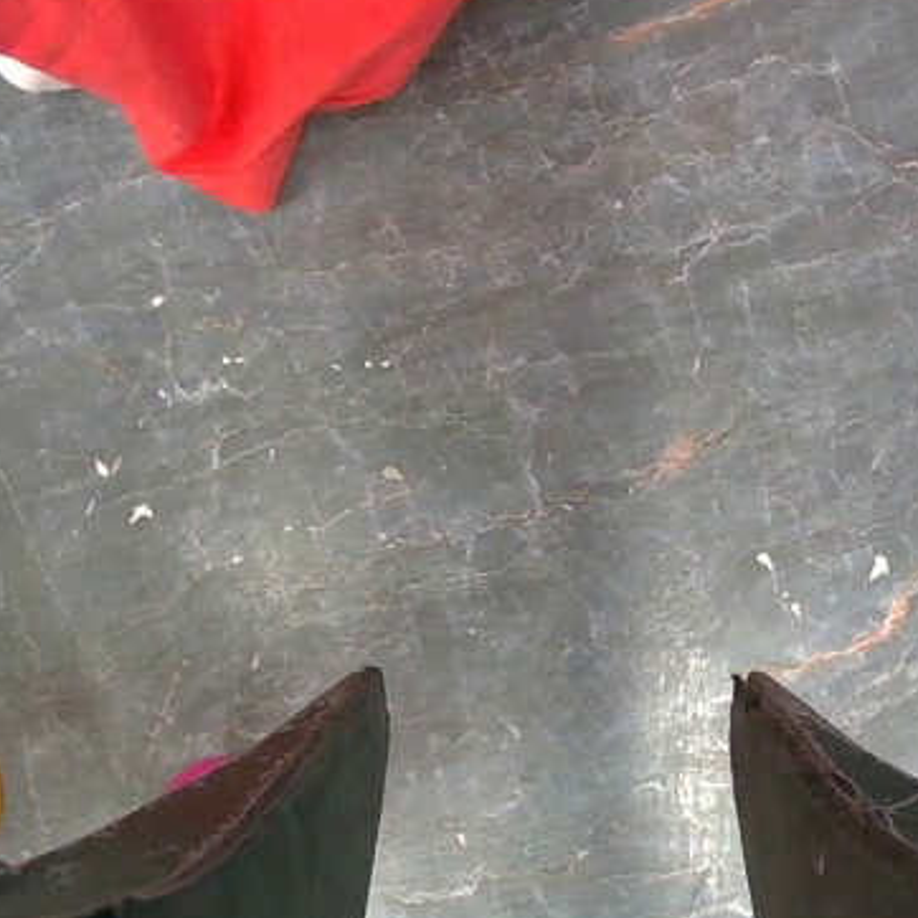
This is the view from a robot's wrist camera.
What lateral correction lines the TCP up with the red cloth at 216,69, in centimeters? Count left as positive. +11.6
Quick check: fingertips to the red cloth at 216,69, along the approach axis, how far, in centimeters? 26.8
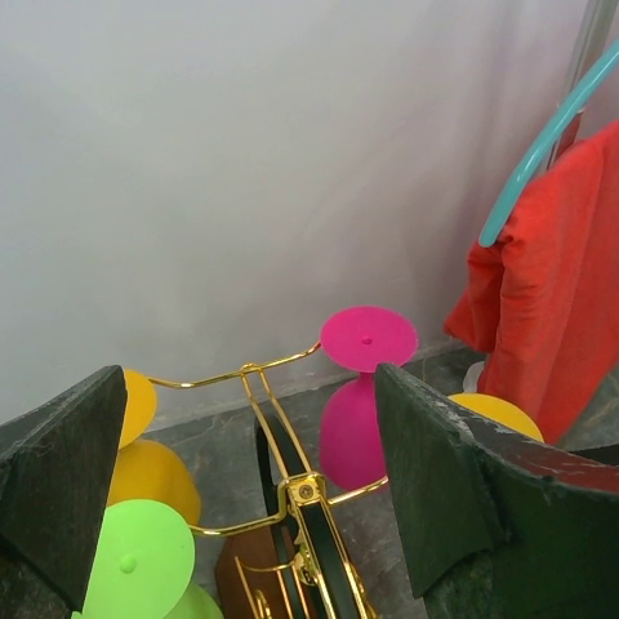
What lateral correction lines the TCP up with the red cloth at 555,299, in centimeters? Positive means left. -23.2
Quick check: fingertips to the red cloth at 555,299, along the approach axis, how far, in centimeters? 16.6
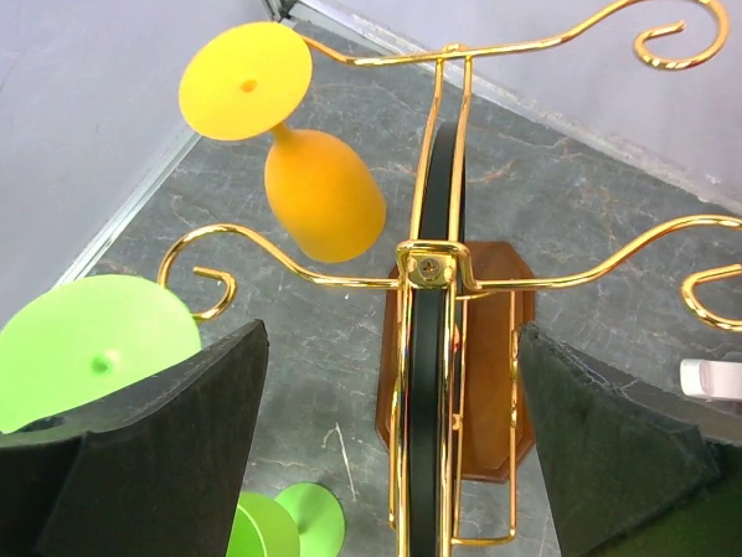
What lateral correction lines the TCP up with the white bar at 710,380, in centimeters? Positive means left. -25.3
Quick check: fingertips to the white bar at 710,380, along the approach axis, how far, in centimeters? 10.0
